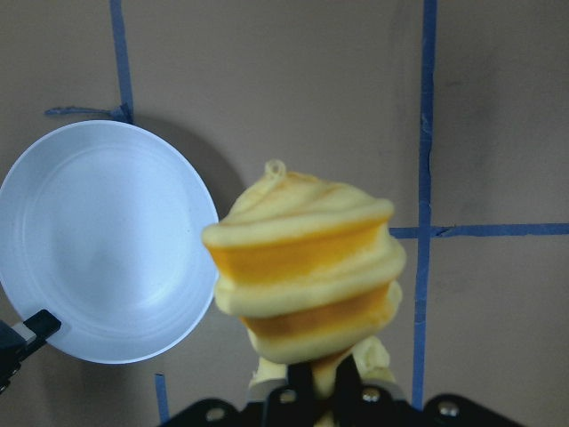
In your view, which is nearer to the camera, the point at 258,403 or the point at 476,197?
the point at 258,403

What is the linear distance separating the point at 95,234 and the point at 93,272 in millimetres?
37

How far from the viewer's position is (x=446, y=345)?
0.374 meters

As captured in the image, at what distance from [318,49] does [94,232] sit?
0.822 feet

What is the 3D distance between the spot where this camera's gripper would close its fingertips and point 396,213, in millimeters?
214

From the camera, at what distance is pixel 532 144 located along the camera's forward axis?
1.080 ft

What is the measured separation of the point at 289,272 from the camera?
0.107 metres

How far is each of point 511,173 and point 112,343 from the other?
0.373 meters

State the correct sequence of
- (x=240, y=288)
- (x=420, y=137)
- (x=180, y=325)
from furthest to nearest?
(x=180, y=325) → (x=420, y=137) → (x=240, y=288)

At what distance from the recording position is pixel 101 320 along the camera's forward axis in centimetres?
37.7

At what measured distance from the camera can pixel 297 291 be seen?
108 mm

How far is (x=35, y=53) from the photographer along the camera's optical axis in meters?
0.337

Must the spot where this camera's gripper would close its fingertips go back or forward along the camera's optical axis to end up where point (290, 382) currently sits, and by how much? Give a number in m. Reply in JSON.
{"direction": "back", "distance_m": 0.036}

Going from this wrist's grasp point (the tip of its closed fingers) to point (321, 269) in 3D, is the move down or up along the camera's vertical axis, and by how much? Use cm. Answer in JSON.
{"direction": "up", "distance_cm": 4.4}

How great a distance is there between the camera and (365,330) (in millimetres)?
114

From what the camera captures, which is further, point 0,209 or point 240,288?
point 0,209

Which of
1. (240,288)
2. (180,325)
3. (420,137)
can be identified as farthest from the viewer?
(180,325)

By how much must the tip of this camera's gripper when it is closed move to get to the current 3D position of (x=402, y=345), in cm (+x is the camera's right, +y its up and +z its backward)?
(9.2, -6.4, -21.7)

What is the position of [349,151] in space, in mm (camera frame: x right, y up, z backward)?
(49, 49, -339)

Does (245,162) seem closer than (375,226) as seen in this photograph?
No

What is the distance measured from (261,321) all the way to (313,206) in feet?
0.112

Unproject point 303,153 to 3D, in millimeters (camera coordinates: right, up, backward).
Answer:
(11, 48, -342)

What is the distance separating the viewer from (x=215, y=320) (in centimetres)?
38.5

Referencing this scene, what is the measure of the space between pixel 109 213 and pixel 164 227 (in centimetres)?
5.1

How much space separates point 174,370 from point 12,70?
0.995 feet

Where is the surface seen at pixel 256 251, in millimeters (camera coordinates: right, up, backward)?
(-9, -10, -106)

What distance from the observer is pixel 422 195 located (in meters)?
0.344
